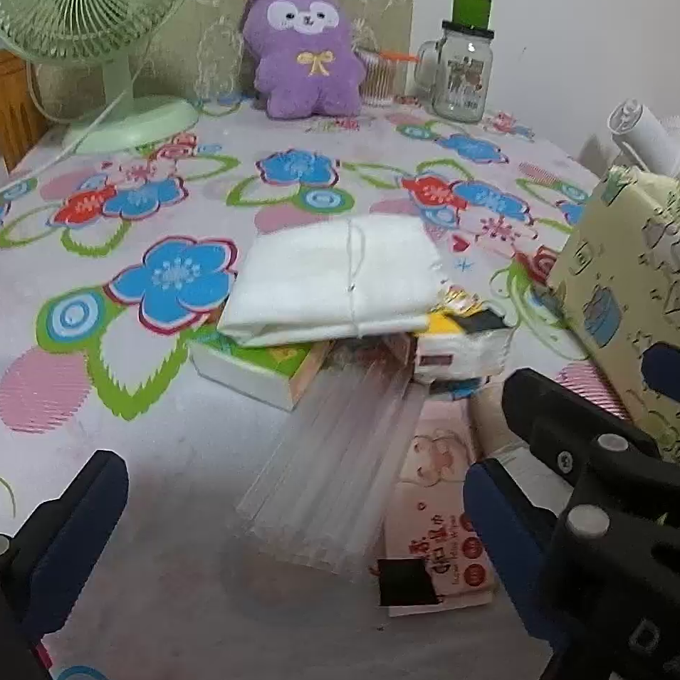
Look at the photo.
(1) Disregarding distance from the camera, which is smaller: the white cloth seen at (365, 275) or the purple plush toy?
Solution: the white cloth
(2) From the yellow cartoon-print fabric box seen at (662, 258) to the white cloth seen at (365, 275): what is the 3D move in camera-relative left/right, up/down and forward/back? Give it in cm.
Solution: left 14.7cm, down 1.2cm and forward 2.2cm
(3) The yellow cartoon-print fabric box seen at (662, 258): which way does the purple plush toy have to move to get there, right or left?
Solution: right
